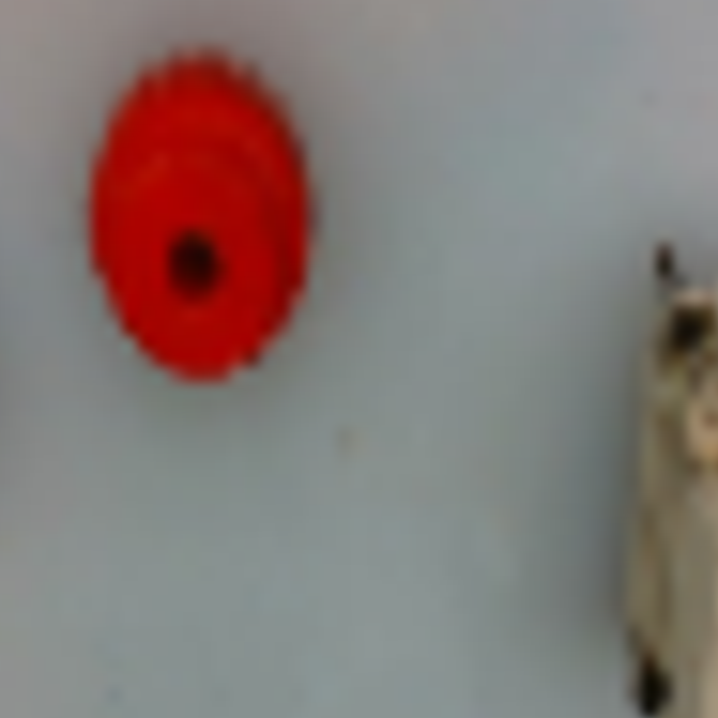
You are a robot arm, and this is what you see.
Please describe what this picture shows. A blurry close-up shows a red rounded piece with a dark hole on a plain grey surface, with part of a beige and black object at the right edge.
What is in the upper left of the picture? A red rounded piece with a dark hole
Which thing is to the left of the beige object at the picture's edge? The red oval piece with a dark hole is to the left of the beige object.
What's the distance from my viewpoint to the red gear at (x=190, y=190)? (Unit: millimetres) It's 248 mm away.
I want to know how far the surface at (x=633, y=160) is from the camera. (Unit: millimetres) Close to 258 mm.
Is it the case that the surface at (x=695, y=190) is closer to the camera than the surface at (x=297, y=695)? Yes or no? Yes.
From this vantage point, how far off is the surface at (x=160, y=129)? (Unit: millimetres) I'd estimate 248 mm.
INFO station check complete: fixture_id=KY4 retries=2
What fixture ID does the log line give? The fixture ID in the log line is KY4.
